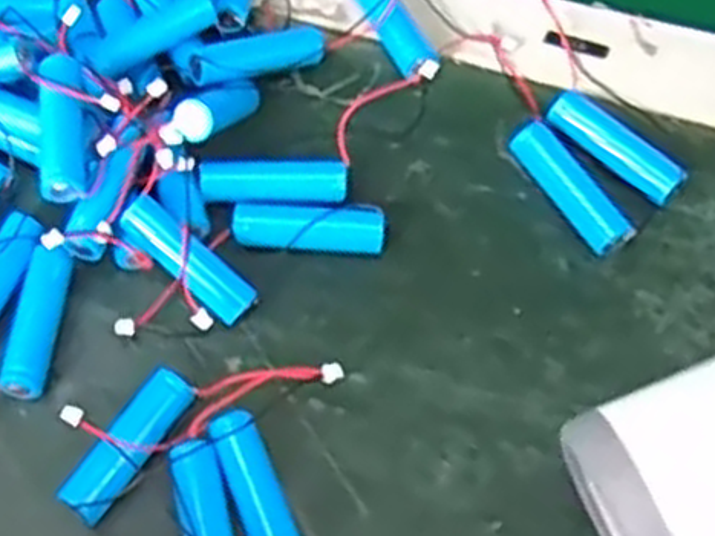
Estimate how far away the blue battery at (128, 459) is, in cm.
33.7
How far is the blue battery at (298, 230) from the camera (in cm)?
37.3
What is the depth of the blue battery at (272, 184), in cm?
38.1
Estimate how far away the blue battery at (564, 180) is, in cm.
37.7
